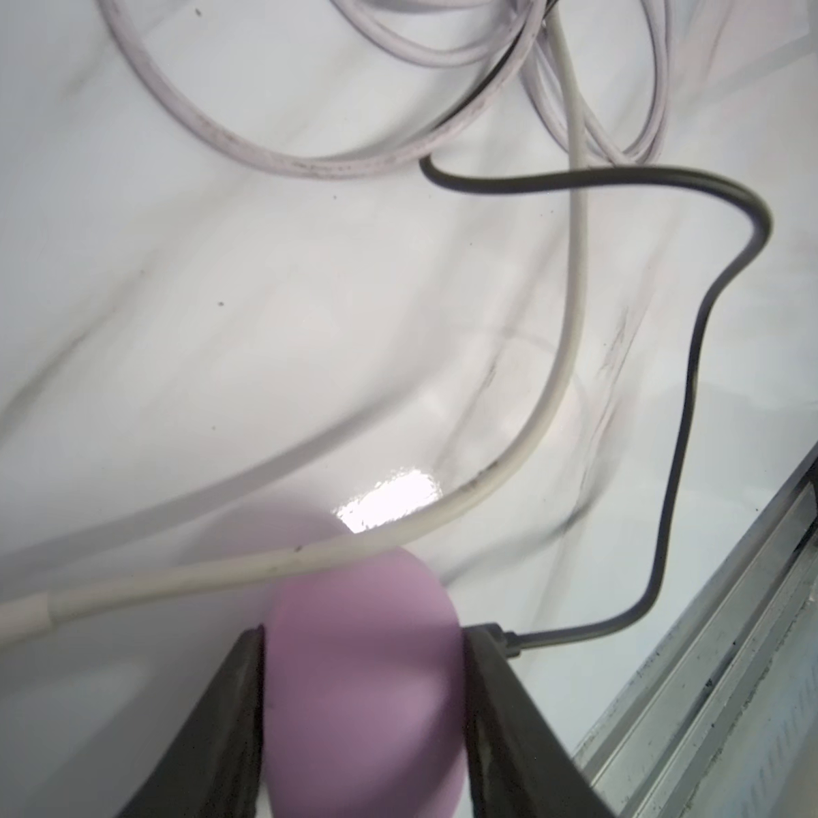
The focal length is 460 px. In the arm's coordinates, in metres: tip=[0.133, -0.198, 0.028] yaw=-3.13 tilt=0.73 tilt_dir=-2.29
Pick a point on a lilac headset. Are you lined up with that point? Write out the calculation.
Lilac headset: pixel (358, 714)
Where the gripper would land if it went straight down: (368, 658)
Error right in the image: about -0.012 m
Error up in the image: about 0.000 m
Image right, in the arm's axes = (cos(yaw), sin(yaw)) = (cos(-3.13), sin(-3.13)) = (-1.000, -0.012)
Image up, in the arm's axes = (-sin(yaw), cos(yaw)) = (0.012, -1.000)
Move = error right * image right + error up * image up = -0.012 * (-1.000, -0.012) + 0.000 * (0.012, -1.000) = (0.012, 0.000) m
New position = tip + move = (0.133, -0.198) + (0.012, 0.000) = (0.145, -0.198) m
Length of the move = sqrt(0.012^2 + 0.000^2) = 0.012 m
Lined up (within 0.02 m)? 0.012 < 0.02, so yes
